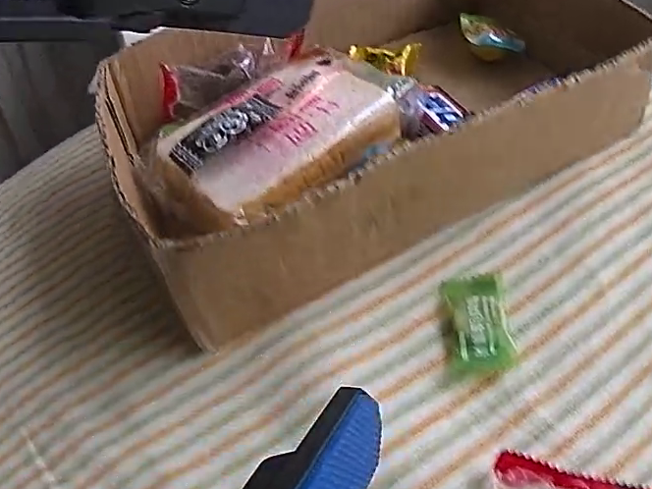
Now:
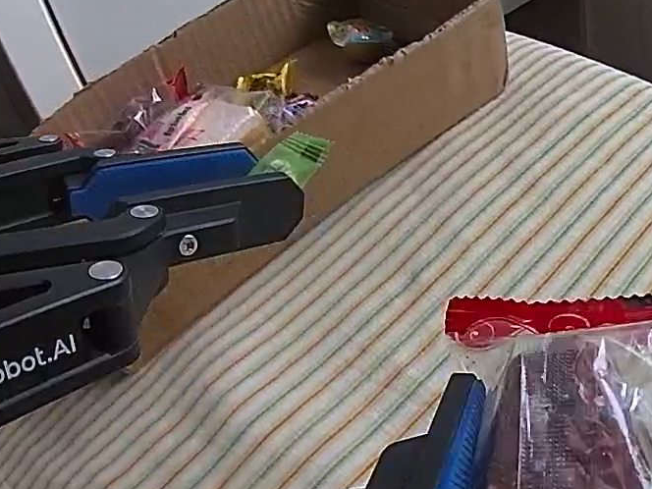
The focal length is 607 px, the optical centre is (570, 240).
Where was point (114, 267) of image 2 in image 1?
moved
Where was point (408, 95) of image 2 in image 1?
[564, 122]
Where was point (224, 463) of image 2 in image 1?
hidden
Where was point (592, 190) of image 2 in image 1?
out of view
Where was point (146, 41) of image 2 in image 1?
out of view
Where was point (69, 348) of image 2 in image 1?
on the gripper
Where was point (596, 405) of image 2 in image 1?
moved
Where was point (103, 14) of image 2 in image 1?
out of view
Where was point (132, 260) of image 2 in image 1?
moved
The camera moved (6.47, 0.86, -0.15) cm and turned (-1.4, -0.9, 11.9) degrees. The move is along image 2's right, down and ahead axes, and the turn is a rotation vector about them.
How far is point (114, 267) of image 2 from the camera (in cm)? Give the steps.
In image 1: it moved, so can't triangulate
Depth: about 8.9 cm
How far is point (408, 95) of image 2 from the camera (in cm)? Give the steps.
In image 1: (564, 122)
Lens distortion: too large to triangulate
Depth: about 26.7 cm
